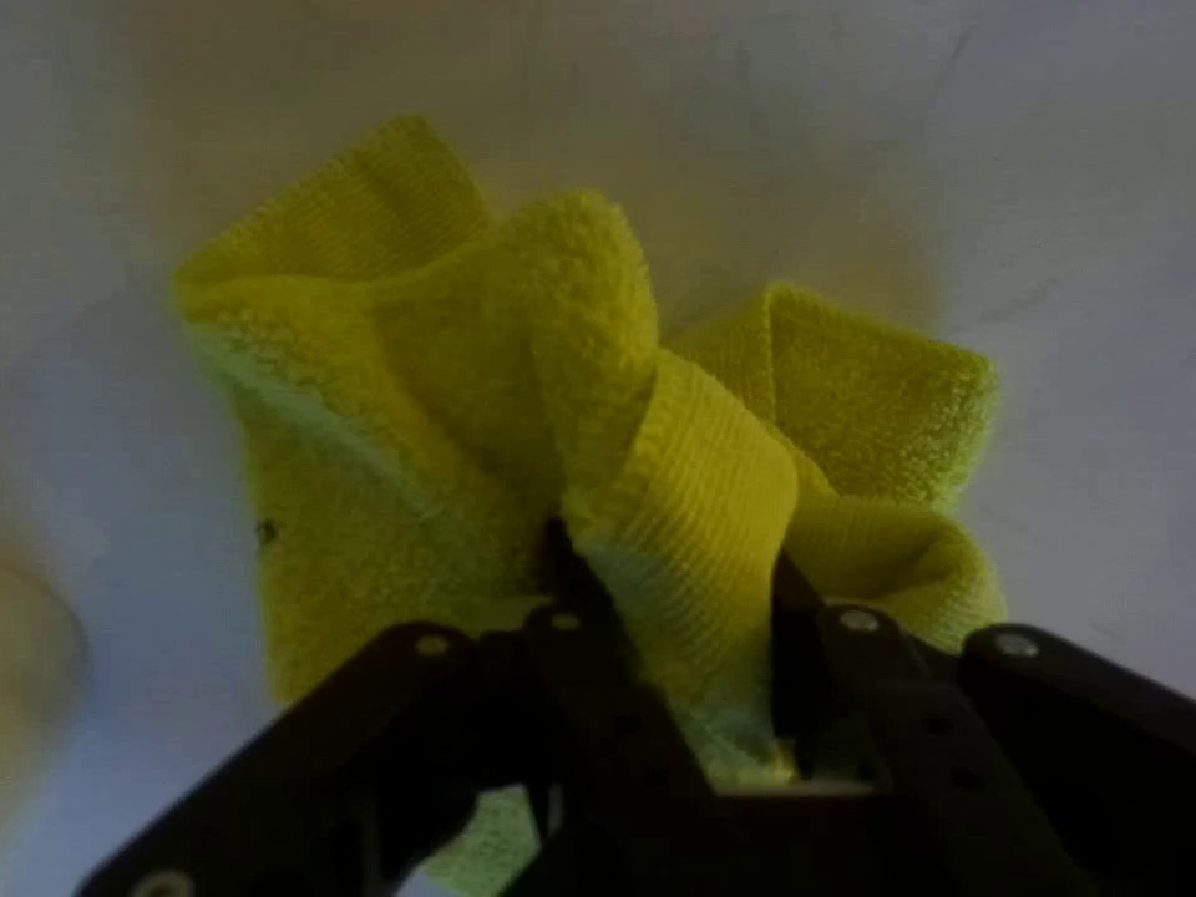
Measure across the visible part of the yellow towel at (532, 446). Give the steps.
Real size ≈ 14.0 cm
Endpoints: (224, 385), (961, 531)
Apparent size = √((961 - 224)² + (531 - 385)²) = 751 px
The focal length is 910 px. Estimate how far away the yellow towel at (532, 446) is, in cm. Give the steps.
Distance = focal length × real size / apparent size = 910 × 14.0 / 751 = 17.0 cm
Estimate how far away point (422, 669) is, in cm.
11.4
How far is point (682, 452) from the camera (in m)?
0.140
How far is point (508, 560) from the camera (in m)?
0.160
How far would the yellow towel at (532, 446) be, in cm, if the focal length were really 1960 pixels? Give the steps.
Distance = focal length × real size / apparent size = 1960 × 14.0 / 751 = 36.5 cm
